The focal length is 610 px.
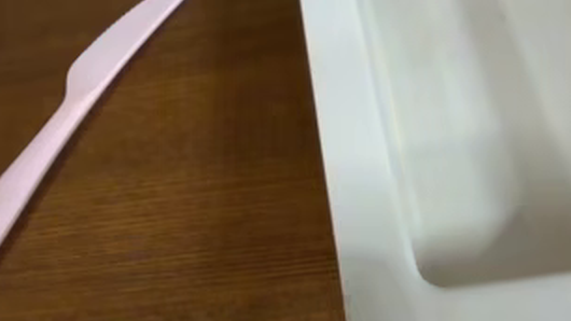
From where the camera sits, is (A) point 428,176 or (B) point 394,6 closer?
(A) point 428,176

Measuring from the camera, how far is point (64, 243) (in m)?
0.218

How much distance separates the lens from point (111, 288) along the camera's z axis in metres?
0.207

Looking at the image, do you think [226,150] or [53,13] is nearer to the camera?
[226,150]

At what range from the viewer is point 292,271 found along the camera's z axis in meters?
0.202

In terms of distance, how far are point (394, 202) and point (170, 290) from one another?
0.086 metres

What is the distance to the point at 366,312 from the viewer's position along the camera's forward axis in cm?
15.1

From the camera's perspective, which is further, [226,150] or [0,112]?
[0,112]

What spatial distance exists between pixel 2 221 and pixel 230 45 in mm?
113

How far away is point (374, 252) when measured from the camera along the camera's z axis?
157mm

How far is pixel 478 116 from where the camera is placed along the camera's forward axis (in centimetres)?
22.0

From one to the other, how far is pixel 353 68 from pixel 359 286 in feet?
0.214

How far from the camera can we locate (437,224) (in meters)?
0.201

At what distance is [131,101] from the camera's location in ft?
0.812

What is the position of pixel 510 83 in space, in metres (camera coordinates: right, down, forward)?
(0.083, -0.029, 0.225)

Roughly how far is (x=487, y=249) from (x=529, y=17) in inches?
3.72

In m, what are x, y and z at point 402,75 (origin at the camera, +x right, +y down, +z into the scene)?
(0.045, -0.033, 0.234)

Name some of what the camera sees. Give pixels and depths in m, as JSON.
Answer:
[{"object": "pale plastic knife", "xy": [53, 137], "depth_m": 0.240}]
